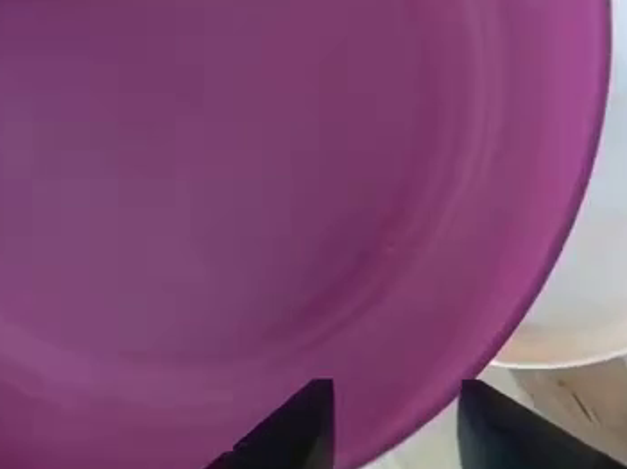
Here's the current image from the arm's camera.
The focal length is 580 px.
[request] How far is the round hot pink matte plate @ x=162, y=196 beyond where the jaws currently end, along the gripper axis?
[reply] 4.6cm
[request] Side offset from my fingertips to the round hot pink matte plate?
[reply] Left: 5.7cm
[request] In the end effector frame, what up/down move lines me up with the round hot pink matte plate?
[reply] Up: 3.2cm
